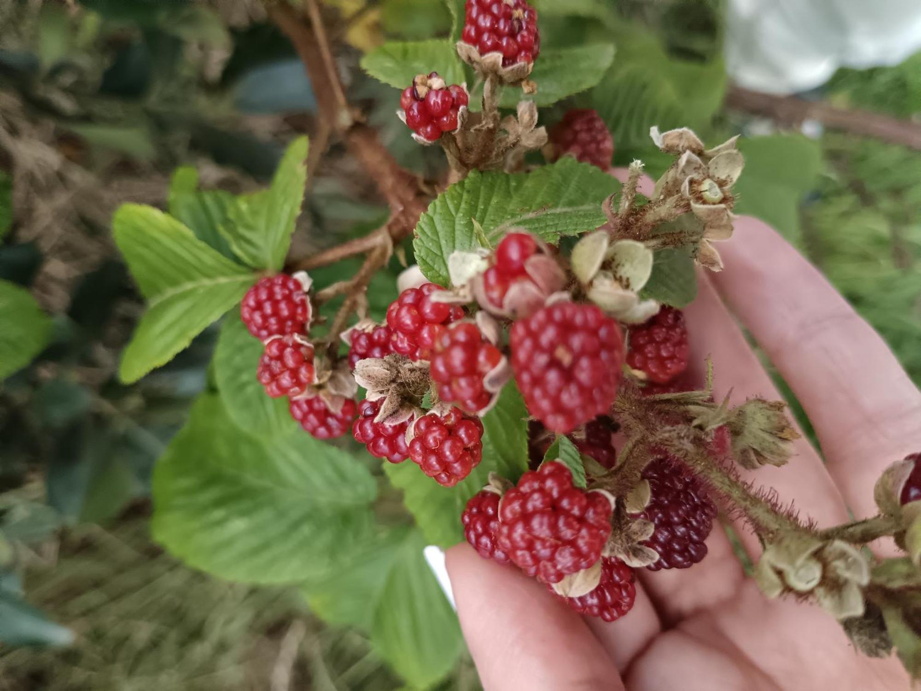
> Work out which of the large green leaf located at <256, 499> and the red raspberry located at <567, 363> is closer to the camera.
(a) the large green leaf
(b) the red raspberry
(b)
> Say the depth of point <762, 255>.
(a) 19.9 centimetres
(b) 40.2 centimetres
(a)
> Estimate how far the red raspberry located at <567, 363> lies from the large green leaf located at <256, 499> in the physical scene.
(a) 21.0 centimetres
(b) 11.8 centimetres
(b)
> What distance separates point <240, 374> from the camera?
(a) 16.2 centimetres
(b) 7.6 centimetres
(a)
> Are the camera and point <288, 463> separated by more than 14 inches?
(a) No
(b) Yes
(a)
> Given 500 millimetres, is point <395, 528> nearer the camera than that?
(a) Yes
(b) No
(a)
